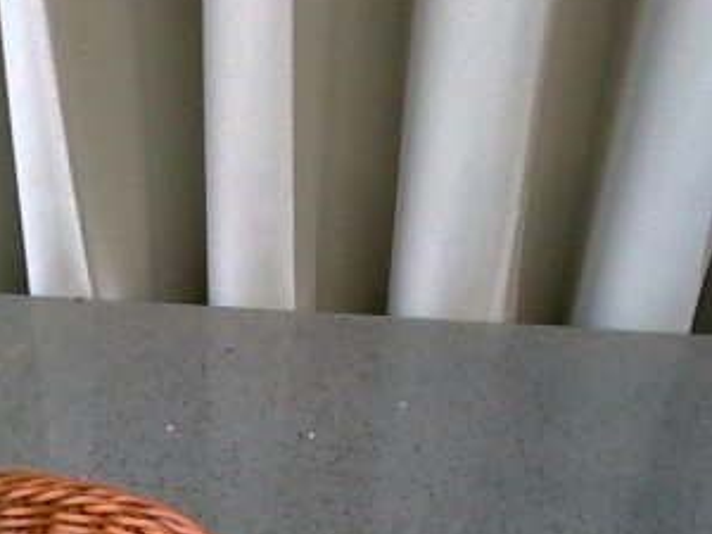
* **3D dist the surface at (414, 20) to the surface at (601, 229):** 19.5 cm
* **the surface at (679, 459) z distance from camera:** 54.9 cm
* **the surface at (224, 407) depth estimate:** 56.4 cm
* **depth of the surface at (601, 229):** 68.1 cm
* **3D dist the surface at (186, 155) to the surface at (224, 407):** 20.5 cm
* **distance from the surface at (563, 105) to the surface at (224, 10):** 22.3 cm
